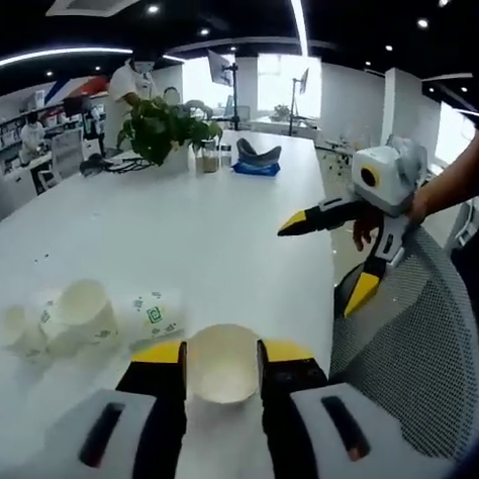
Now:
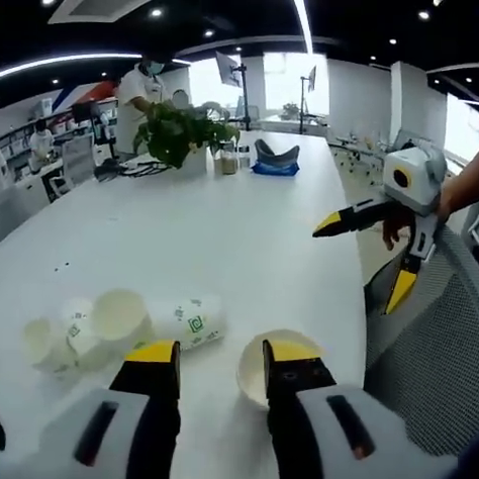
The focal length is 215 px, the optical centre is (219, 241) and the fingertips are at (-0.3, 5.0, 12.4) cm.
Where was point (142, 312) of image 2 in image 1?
[104, 300]
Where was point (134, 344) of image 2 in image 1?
[99, 331]
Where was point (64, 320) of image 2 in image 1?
[37, 308]
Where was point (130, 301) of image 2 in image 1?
[94, 290]
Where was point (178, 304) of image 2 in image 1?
[139, 295]
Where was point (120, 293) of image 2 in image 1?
[86, 282]
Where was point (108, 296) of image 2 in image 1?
[75, 285]
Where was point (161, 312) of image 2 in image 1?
[122, 302]
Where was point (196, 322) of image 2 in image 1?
[154, 313]
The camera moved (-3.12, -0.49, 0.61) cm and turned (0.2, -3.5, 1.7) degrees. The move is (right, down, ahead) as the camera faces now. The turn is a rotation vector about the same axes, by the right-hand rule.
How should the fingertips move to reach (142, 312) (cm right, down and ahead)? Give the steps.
In image 1: (104, 300)
Lens distortion: too large to triangulate
Depth ≈ 21.0 cm
Right of the camera ≈ -8.2 cm
Down from the camera ≈ 7.6 cm
From the fingertips = (right, down, depth) − fingertips = (-8.2, 7.6, 21.0) − (-0.3, 5.0, 12.4) = (-7.9, 2.6, 8.6) cm
Would the fingertips close on that exact spot? no
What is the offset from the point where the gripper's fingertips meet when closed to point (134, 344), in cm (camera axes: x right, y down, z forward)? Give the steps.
In image 1: (99, 331)
Lens distortion: too large to triangulate
Depth ≈ 20.0 cm
Right of the camera ≈ -9.2 cm
Down from the camera ≈ 11.1 cm
From the fingertips = (right, down, depth) − fingertips = (-9.2, 11.1, 20.0) − (-0.3, 5.0, 12.4) = (-8.9, 6.1, 7.6) cm
Would the fingertips close on that exact spot? no
